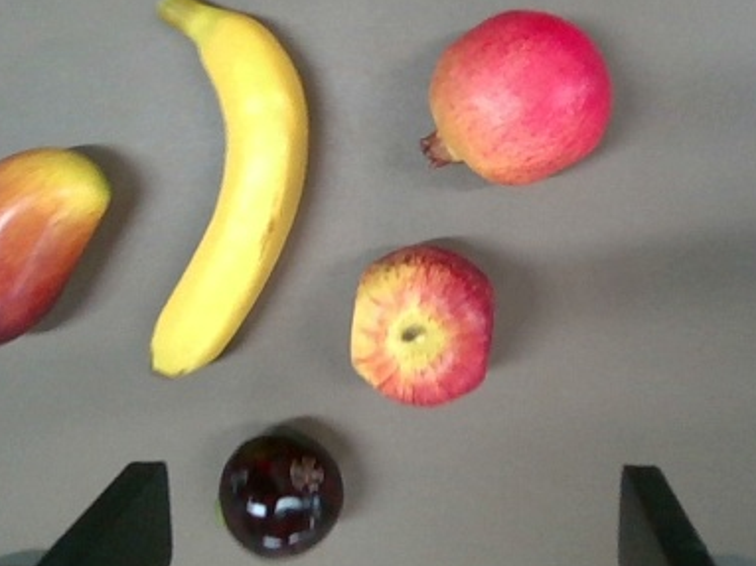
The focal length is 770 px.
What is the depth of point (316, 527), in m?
0.366
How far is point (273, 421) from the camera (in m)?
0.409
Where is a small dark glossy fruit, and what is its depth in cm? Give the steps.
Position in the image: (283, 492)
Edge pixels: (281, 434), (281, 557)
Apparent span = 557 − 434 = 123 px
Physical span ≈ 5.7 cm
Distance from the camera = focal length × physical span / apparent span = 770 × 5.7 / 123 = 35.7 cm
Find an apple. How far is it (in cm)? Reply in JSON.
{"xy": [421, 324], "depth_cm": 33.2}
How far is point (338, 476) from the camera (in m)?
0.384
